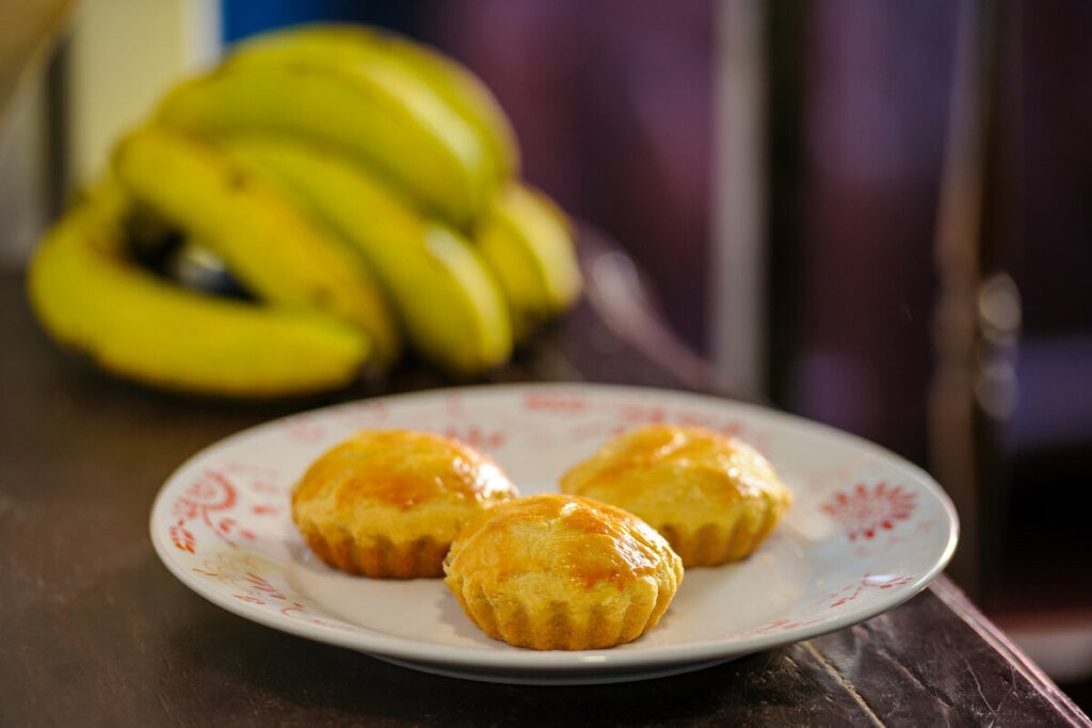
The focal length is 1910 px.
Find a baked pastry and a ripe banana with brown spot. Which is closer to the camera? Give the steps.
Baked pastry: pixel (561, 572), depth ≈ 50.5 cm
Ripe banana with brown spot: pixel (350, 111), depth ≈ 82.0 cm
Comparison: 50.5 < 82.0
Closer: baked pastry
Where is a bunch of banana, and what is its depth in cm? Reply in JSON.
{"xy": [312, 226], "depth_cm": 79.5}
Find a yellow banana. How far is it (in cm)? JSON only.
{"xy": [178, 320], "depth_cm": 75.8}
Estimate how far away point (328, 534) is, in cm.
55.2
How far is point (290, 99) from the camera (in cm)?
82.7
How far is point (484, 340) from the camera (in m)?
0.79
